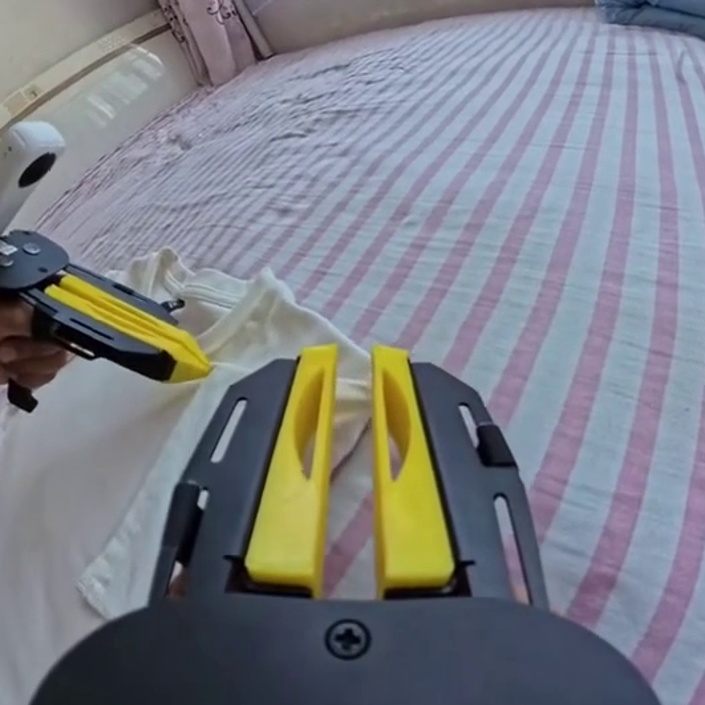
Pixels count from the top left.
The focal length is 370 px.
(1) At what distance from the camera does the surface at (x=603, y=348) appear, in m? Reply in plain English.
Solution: The surface at (x=603, y=348) sits 0.207 meters from the camera.
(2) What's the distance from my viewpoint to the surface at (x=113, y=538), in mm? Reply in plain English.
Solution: In this image, the depth of the surface at (x=113, y=538) is roughly 245 millimeters.
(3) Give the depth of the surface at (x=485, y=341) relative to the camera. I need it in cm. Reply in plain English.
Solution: Relative to the camera, the surface at (x=485, y=341) sits at a depth of 24.5 centimeters.
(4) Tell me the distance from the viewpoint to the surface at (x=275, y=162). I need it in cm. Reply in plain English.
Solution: The distance between the lens and the surface at (x=275, y=162) is 59.3 centimeters.
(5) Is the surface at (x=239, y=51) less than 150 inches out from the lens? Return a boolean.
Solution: True
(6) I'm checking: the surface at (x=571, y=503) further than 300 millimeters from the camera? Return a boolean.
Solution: False
